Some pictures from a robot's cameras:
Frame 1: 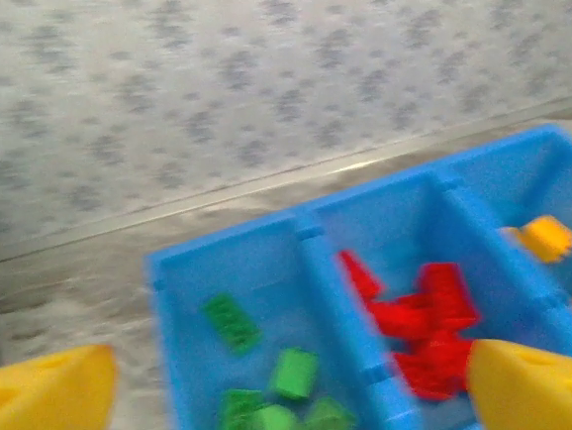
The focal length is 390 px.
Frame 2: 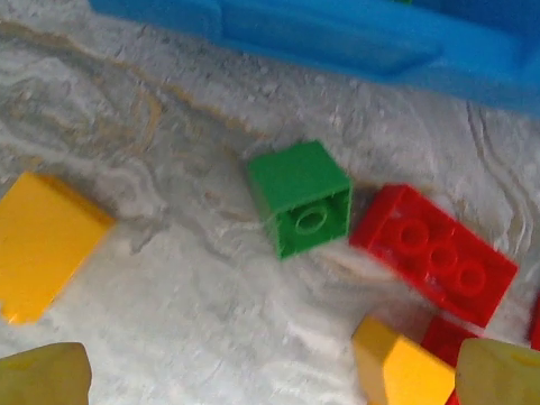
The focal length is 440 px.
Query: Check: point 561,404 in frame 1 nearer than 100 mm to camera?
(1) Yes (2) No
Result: (1)
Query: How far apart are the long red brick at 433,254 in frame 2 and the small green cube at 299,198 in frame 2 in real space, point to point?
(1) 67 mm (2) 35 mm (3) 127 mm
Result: (1)
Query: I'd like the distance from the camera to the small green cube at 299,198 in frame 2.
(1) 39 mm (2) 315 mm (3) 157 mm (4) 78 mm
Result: (3)
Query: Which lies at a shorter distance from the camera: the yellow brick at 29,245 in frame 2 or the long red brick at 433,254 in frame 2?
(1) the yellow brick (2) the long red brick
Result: (1)
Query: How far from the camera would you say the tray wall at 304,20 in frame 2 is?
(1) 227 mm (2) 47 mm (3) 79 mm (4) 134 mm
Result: (4)
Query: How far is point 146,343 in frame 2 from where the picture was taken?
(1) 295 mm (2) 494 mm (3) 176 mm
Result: (3)
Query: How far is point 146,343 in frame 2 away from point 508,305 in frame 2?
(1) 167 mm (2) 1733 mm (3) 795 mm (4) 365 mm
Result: (1)
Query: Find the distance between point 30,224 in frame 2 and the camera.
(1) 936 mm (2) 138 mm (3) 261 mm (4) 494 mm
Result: (2)
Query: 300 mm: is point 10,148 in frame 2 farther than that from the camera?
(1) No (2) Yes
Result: (1)
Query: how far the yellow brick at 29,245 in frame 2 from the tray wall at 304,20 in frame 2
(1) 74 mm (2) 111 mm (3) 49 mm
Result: (2)
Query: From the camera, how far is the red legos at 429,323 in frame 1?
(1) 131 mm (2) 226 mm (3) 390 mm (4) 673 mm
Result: (3)
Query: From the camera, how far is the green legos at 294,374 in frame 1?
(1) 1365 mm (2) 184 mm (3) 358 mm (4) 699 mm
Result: (3)
